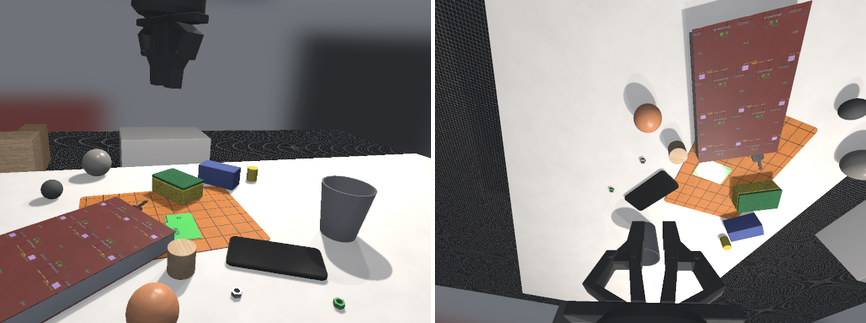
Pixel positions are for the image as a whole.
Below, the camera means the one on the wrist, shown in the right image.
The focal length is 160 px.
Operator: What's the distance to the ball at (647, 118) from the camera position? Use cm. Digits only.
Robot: 29.5
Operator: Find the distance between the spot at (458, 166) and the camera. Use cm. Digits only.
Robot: 157.2
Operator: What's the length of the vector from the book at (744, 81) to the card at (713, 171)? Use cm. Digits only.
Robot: 21.3
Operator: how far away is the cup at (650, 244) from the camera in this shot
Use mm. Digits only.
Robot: 450
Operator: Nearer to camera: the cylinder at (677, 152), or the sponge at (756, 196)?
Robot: cylinder
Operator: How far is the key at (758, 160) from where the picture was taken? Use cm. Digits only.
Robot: 39.0
